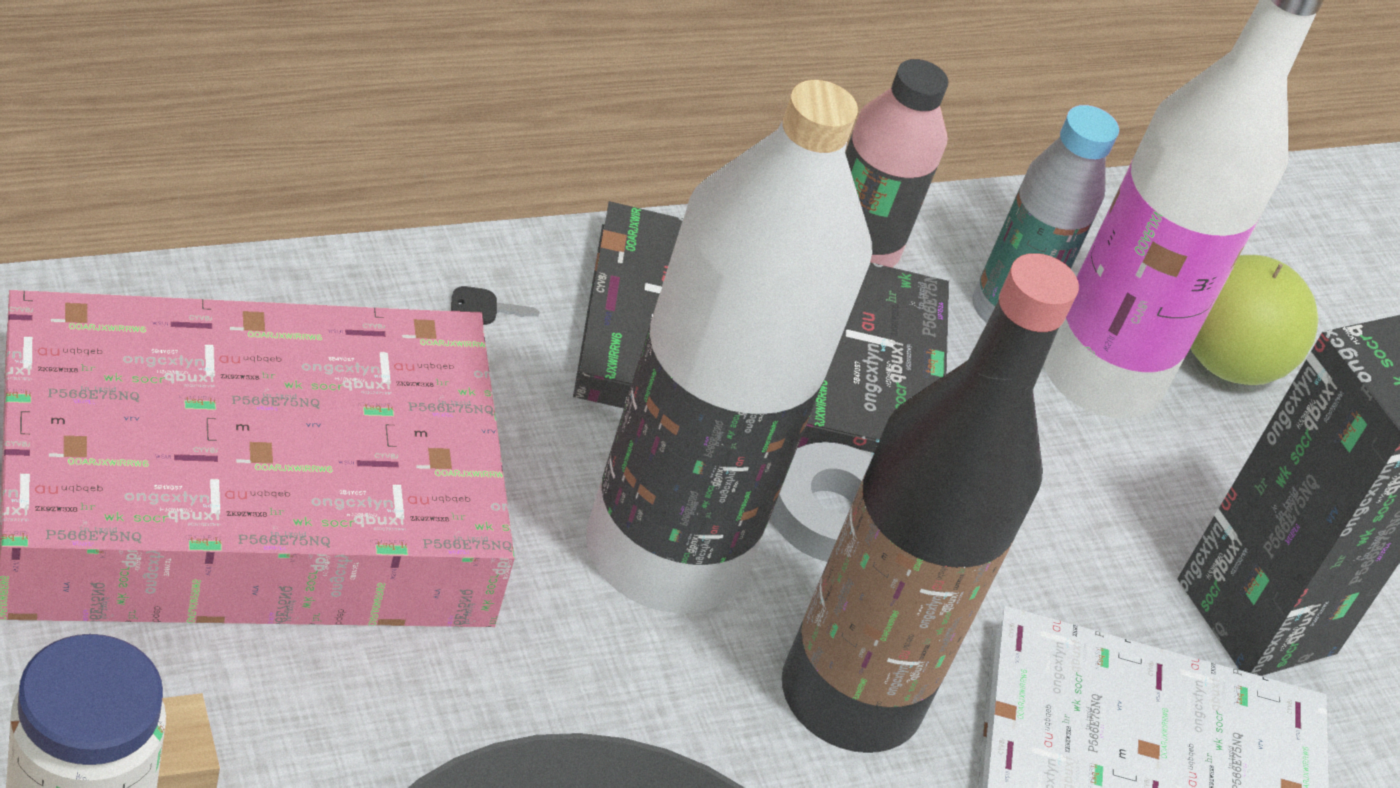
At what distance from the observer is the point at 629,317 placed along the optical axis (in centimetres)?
142.4

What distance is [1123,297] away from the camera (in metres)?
1.428

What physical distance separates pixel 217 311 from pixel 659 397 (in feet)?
0.801

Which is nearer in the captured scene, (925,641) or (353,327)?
(925,641)

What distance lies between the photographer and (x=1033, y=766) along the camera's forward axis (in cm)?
127.6

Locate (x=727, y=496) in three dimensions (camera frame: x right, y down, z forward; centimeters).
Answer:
(1.3, 5.0, 125.0)

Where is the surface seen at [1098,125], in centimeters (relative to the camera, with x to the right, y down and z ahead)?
(22.1, -14.9, 142.7)

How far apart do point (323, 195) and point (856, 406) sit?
1.117 meters

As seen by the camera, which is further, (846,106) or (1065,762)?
(1065,762)

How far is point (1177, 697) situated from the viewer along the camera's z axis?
52.32 inches

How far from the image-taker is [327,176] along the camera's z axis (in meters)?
2.444

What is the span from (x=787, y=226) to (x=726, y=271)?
35 millimetres

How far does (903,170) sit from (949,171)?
3.976 ft

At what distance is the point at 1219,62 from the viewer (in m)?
1.352

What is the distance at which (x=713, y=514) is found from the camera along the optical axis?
1.259 metres

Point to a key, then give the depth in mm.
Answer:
(485, 304), 1428 mm

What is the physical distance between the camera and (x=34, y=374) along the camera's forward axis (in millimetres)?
1249

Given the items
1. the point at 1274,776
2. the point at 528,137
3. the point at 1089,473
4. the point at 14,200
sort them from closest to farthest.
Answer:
the point at 1274,776 < the point at 1089,473 < the point at 14,200 < the point at 528,137
